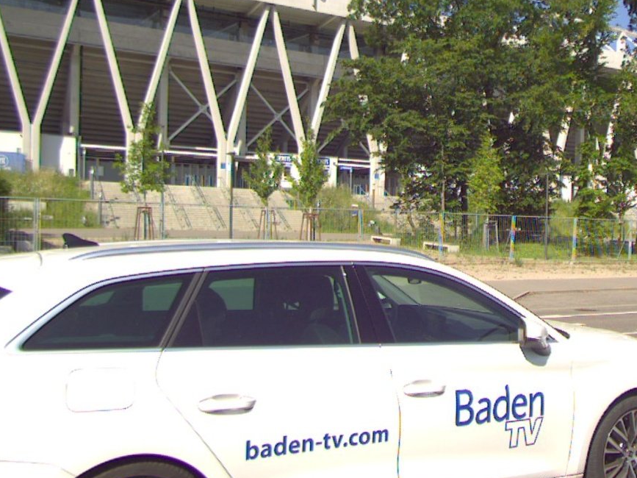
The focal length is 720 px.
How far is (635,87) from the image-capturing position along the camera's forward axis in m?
37.0

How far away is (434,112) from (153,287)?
38318mm

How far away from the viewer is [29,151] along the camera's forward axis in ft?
203

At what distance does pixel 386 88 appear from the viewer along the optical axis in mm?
42391

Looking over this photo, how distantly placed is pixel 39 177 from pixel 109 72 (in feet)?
75.3

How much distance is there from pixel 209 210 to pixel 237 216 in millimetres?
2227

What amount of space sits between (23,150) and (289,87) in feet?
77.7

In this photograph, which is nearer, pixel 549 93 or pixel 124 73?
pixel 549 93

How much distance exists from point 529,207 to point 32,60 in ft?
163

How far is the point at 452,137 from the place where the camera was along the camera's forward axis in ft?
143

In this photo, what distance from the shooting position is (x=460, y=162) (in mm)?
40054

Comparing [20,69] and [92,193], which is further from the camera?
[20,69]

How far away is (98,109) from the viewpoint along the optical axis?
80.5m

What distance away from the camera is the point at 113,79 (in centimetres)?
6415

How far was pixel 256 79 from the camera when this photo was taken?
80.6 m

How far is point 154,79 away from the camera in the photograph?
74.0 metres

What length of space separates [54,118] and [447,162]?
174 ft

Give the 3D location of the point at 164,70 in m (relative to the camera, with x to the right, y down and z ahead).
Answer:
(-15.44, -16.61, 76.93)

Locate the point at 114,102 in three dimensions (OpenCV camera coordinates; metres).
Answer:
(-21.28, -13.90, 80.25)

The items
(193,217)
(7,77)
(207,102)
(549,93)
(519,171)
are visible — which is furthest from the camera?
(207,102)

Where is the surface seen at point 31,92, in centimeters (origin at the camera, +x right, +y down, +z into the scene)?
(-2812, -1410, 7644)

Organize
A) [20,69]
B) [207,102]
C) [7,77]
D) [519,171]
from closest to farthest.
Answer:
[519,171] < [7,77] < [207,102] < [20,69]

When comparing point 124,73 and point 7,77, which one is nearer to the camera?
point 7,77
